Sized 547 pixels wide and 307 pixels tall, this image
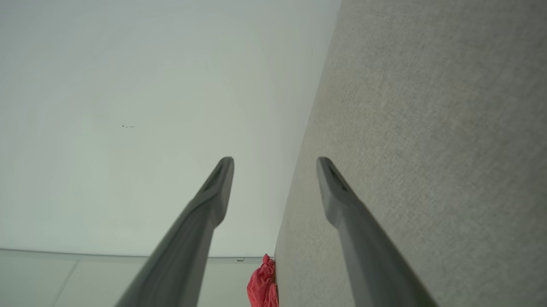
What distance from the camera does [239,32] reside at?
519 millimetres

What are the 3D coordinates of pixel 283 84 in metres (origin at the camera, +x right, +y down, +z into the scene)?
(0.031, -0.191, 0.595)

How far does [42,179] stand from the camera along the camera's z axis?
75.9 cm

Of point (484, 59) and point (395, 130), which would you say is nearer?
point (484, 59)

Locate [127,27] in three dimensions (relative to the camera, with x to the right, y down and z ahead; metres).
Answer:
(-0.360, -0.307, 0.504)

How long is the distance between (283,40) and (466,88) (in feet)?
1.612

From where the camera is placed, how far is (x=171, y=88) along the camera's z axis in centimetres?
59.2

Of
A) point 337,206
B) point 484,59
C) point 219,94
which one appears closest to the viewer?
point 337,206

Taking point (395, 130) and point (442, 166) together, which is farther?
point (395, 130)

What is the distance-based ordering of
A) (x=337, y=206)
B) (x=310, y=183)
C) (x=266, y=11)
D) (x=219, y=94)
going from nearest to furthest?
(x=337, y=206)
(x=310, y=183)
(x=266, y=11)
(x=219, y=94)

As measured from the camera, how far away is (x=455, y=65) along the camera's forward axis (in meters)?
0.124

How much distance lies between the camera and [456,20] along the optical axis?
0.406ft

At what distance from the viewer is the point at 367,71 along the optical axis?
215 millimetres

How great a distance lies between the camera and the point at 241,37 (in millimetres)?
525

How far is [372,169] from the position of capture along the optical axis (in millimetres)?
193

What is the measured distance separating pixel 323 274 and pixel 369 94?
0.235 metres

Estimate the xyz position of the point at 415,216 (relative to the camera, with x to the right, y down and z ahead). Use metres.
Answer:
(0.101, 0.047, 0.145)

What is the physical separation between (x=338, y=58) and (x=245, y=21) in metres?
0.326

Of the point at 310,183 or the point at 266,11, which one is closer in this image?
the point at 310,183

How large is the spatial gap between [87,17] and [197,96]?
0.314 metres

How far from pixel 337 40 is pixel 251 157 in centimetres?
49.7

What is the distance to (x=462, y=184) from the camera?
0.116m

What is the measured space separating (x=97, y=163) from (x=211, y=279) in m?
0.727
